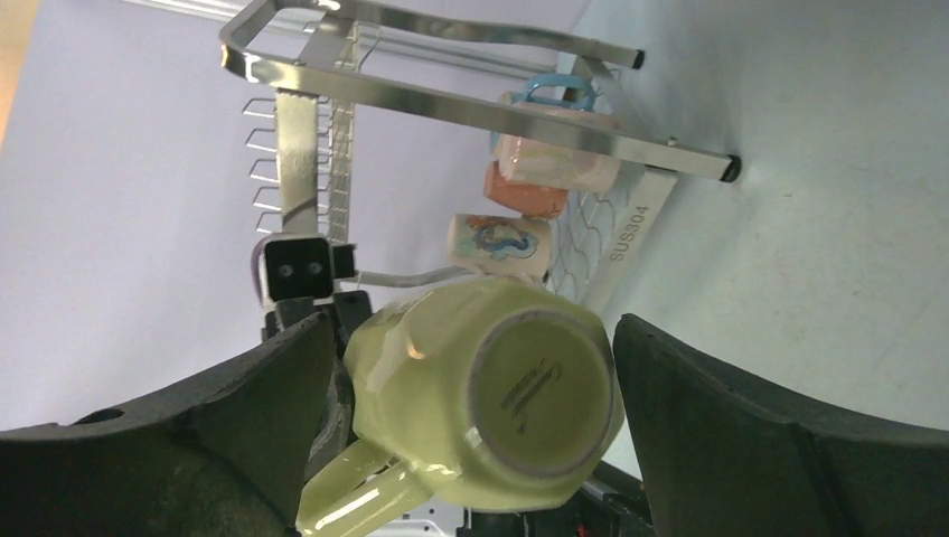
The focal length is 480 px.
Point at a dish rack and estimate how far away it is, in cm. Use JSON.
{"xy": [321, 86], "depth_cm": 34.3}
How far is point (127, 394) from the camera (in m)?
0.789
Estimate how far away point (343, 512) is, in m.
0.150
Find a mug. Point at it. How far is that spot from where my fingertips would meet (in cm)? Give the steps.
Where the fingertips would meet: at (473, 323), depth ≈ 14.9 cm
Mug: at (479, 363), depth ≈ 12.0 cm
Ahead = object depth - fingertip depth = 12.0 - 14.9 = -2.9 cm
Right of the fingertips ≈ 0.2 cm
Down from the fingertips ≈ 0.7 cm
Distance = √(ahead² + right² + down²) = √((-2.9)² + 0.2² + 0.7²) = 3.0 cm
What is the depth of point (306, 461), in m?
0.123
